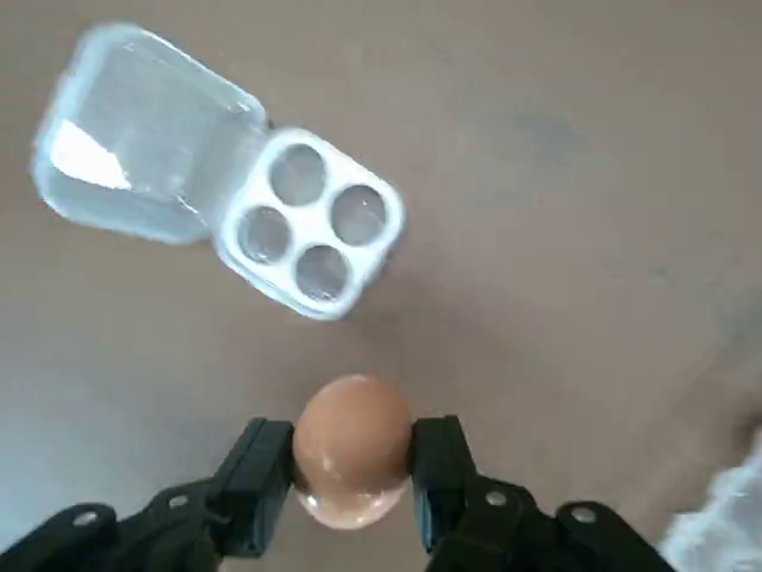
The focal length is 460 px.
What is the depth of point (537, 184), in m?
0.319
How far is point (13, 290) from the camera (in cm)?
35.6
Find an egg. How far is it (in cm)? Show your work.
Position in the image: (353, 431)
Opposite edges: (344, 529), (357, 375)
Size in the image = √((357 - 344)² + (529 - 375)²) = 155 px
True size ≈ 4.2 cm
Depth = focal length · true size / size in the image = 460 · 4.2 / 155 = 12.5 cm
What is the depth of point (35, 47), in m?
0.318
